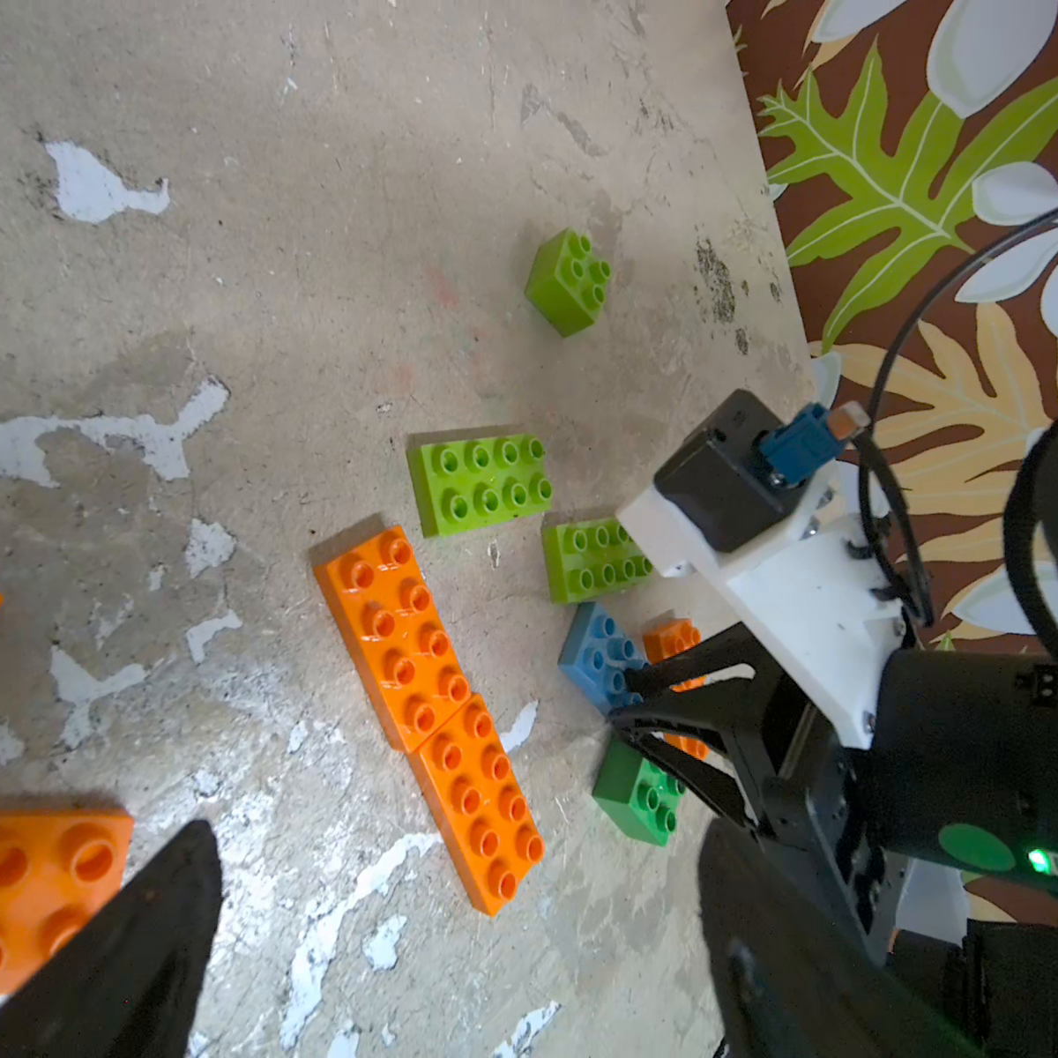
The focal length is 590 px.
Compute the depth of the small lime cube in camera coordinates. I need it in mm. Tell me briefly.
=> Its depth is about 267 millimeters.
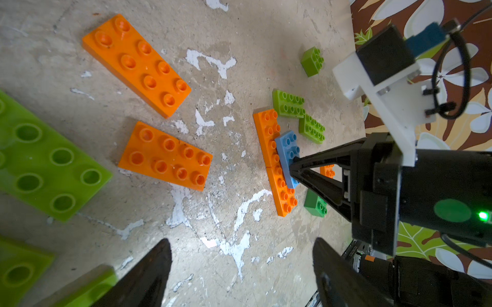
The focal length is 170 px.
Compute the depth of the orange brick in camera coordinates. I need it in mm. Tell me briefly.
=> Its depth is about 129 millimeters.
